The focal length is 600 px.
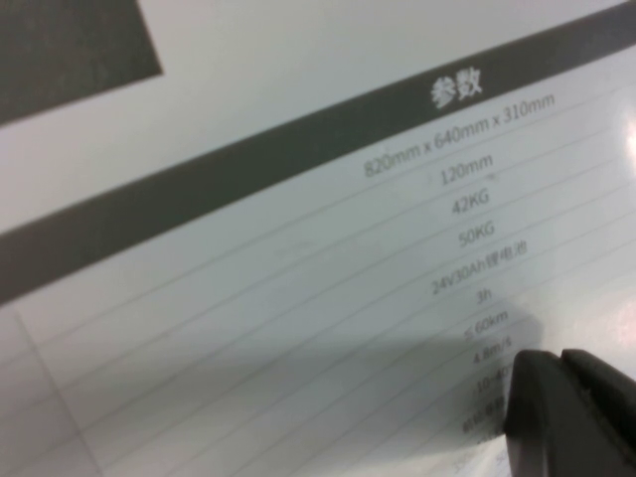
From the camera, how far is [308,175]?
90 mm

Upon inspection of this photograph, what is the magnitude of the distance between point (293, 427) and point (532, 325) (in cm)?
5.2

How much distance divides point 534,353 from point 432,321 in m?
0.020

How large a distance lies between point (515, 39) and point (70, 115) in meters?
0.074

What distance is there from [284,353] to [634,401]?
53mm

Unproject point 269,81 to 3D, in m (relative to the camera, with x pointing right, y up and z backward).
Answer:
(-0.006, 0.023, -0.085)

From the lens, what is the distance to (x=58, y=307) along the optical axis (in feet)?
0.256

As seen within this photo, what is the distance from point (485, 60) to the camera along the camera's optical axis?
102mm

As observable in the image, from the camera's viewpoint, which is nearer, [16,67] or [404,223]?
[16,67]

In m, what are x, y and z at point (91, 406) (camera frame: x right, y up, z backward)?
(-0.030, -0.022, -0.082)

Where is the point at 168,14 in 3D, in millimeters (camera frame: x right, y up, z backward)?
(-19, 30, -78)

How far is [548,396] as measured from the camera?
9.1 cm

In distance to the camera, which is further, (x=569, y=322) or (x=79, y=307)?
(x=569, y=322)

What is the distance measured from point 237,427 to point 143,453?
0.55 inches

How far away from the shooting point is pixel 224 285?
3.43 inches

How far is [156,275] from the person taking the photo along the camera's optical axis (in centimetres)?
8.3

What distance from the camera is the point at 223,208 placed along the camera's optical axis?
8.5 centimetres

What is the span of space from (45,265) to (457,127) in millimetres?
67

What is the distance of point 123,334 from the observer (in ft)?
0.269

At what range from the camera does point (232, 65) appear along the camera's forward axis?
83mm

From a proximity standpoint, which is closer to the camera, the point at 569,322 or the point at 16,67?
the point at 16,67
